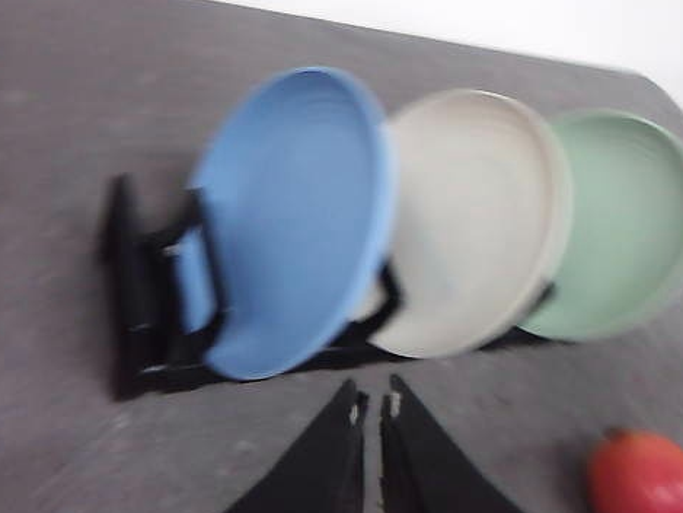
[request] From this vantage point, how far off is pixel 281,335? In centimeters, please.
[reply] ~41.7 centimeters.
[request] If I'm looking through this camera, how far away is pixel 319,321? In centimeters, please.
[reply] ~37.9 centimeters.
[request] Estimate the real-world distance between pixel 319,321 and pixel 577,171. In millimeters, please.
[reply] ~327 millimeters.
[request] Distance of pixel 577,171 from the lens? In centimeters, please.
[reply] ~58.7 centimeters.
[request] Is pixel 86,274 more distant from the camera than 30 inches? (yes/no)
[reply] No.
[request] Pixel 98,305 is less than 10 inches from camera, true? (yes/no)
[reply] No.
